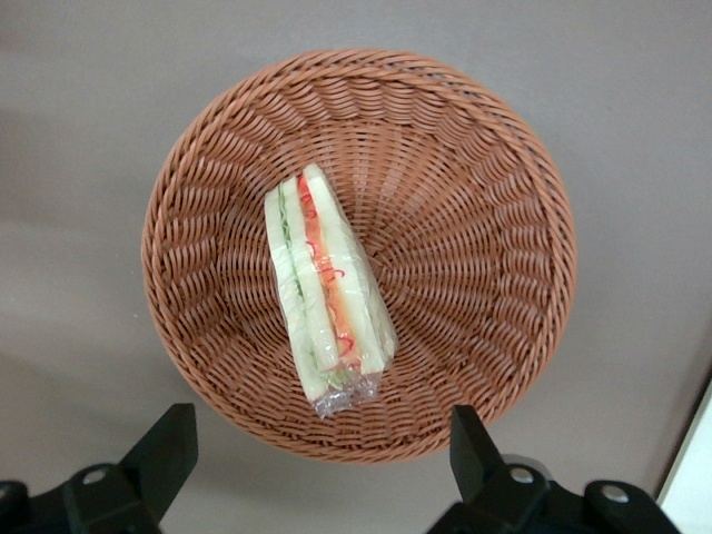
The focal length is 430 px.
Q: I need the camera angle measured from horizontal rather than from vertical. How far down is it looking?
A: About 74°
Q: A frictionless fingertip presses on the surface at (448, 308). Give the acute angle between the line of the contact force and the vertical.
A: About 3°
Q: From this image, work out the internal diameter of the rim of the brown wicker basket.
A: About 27.4 centimeters
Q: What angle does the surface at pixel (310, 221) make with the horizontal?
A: About 46°
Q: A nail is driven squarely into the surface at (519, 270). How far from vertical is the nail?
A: About 64°
